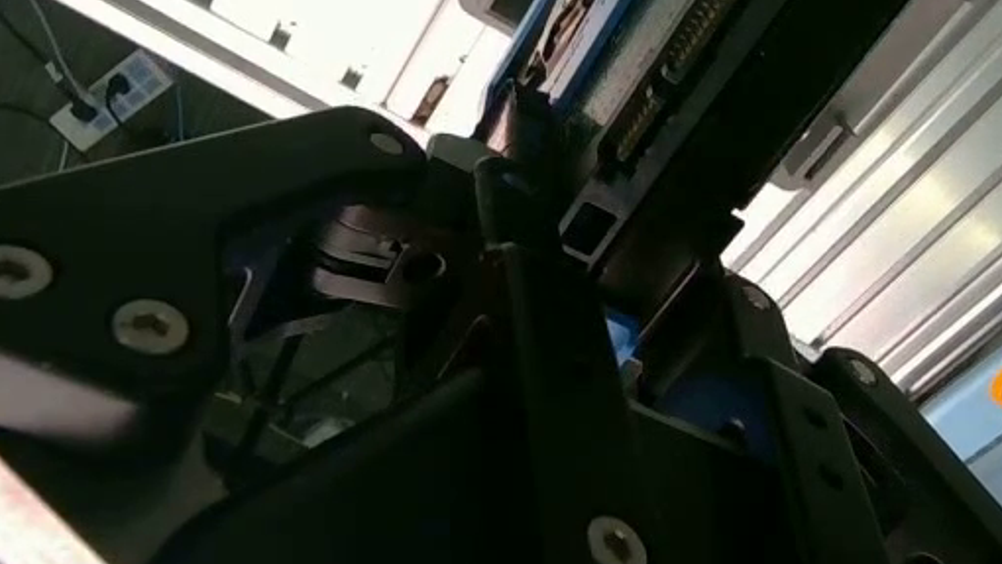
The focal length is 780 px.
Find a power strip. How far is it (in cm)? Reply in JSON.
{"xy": [148, 81], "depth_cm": 127.9}
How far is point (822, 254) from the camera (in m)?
0.451
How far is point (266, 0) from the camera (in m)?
0.382
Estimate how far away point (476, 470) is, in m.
0.074
